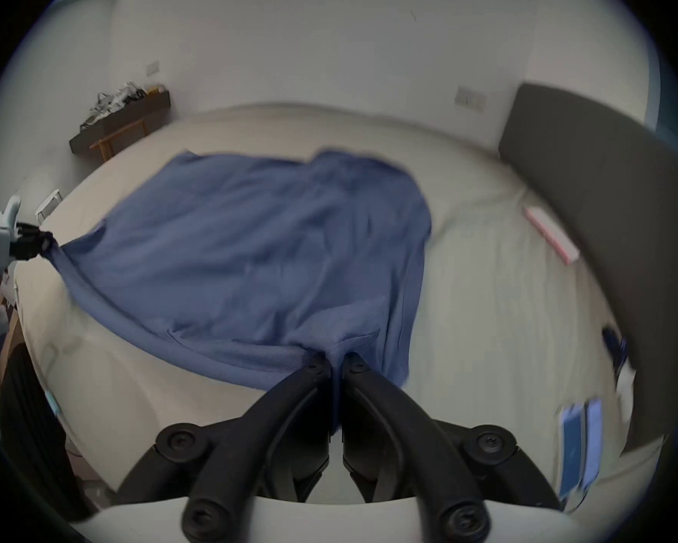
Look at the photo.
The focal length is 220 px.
### Which is at less depth: pixel (452,344) or pixel (475,123)?
Pixel (452,344).

### what depth is pixel (433,400) at
About 6.8 inches.

### Depth-wise, pixel (324,140) or pixel (490,139): which comes first?
Pixel (324,140).

### What distance is pixel (459,333) from the camera at?
About 8.6 inches.

